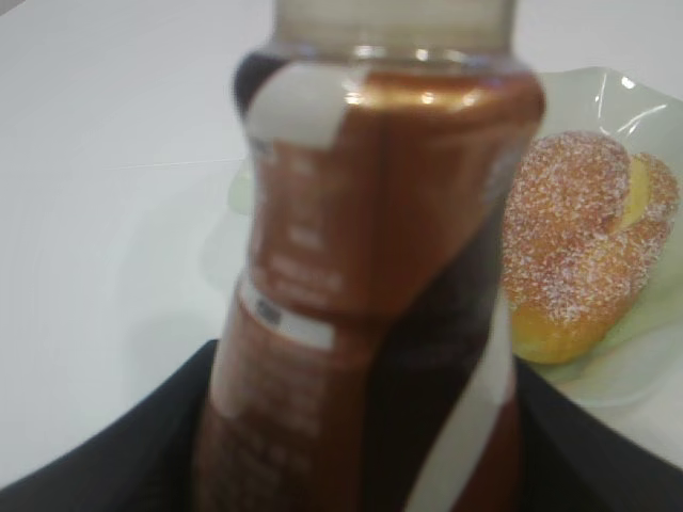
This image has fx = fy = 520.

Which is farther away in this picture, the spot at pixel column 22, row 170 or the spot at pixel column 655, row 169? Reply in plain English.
The farther one is the spot at pixel column 22, row 170.
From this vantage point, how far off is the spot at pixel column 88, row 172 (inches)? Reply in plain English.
Around 13.2 inches.
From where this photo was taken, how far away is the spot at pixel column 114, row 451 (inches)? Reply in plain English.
2.9 inches, roughly.
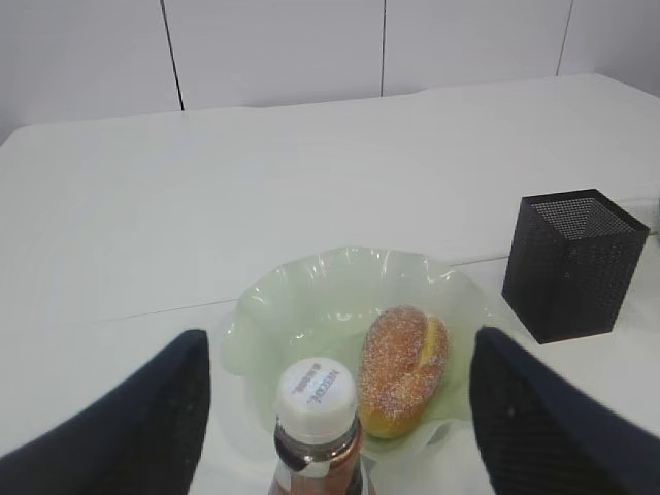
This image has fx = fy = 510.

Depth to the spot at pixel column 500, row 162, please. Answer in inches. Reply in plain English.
Close to 29.4 inches.
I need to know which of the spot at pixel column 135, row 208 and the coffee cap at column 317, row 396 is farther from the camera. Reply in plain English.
The farther one is the spot at pixel column 135, row 208.
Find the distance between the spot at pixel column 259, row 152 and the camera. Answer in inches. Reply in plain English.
Maybe 31.7 inches.
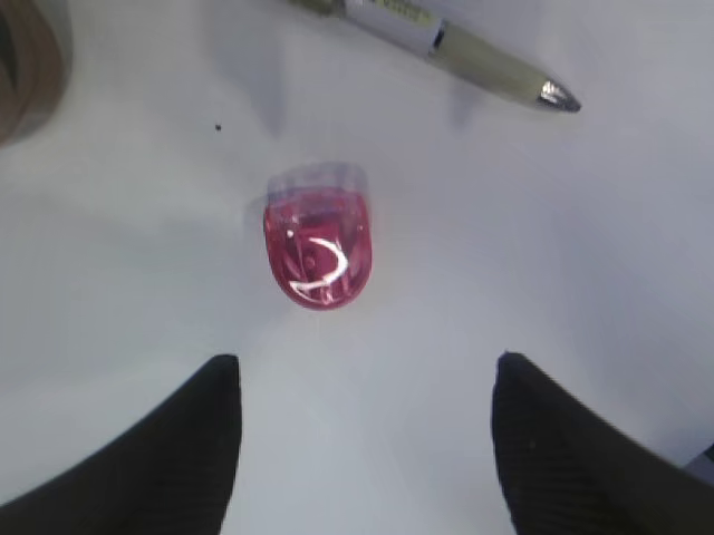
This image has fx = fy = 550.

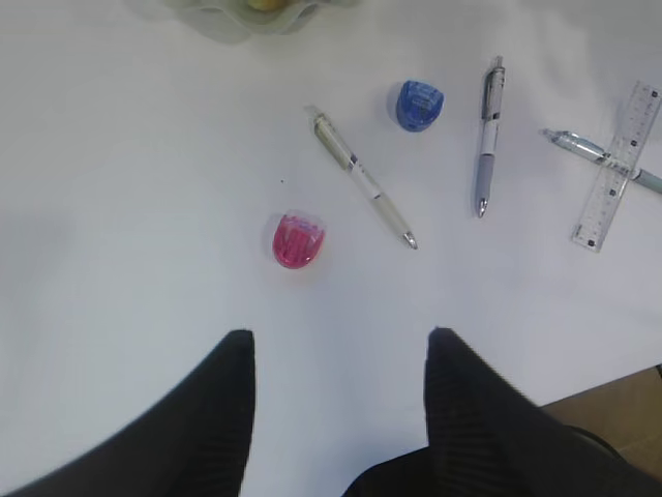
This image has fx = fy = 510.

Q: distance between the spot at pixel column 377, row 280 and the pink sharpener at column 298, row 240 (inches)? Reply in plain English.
Roughly 2.9 inches.
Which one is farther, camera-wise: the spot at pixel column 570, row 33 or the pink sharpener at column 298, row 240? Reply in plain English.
That would be the spot at pixel column 570, row 33.
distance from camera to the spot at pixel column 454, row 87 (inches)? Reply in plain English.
I'd estimate 18.0 inches.
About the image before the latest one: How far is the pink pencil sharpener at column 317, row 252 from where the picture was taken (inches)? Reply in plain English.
I'd say 7.5 inches.
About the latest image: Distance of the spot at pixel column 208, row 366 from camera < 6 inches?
yep
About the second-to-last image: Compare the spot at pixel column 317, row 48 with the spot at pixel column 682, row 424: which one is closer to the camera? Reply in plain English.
That would be the spot at pixel column 317, row 48.
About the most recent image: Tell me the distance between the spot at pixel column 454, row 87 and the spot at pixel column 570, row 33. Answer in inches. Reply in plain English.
Straight line: 5.2 inches.
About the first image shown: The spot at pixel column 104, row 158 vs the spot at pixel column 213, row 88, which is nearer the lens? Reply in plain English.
That's the spot at pixel column 104, row 158.
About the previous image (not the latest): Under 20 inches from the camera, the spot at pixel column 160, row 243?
yep
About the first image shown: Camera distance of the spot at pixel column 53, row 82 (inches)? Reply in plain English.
The spot at pixel column 53, row 82 sits about 18.3 inches away.
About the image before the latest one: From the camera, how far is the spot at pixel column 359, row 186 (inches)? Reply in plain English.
Close to 7.9 inches.
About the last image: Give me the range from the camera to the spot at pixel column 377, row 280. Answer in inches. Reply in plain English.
16.6 inches, roughly.
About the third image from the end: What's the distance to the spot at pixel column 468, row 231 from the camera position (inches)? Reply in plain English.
Somewhere near 23.4 inches.
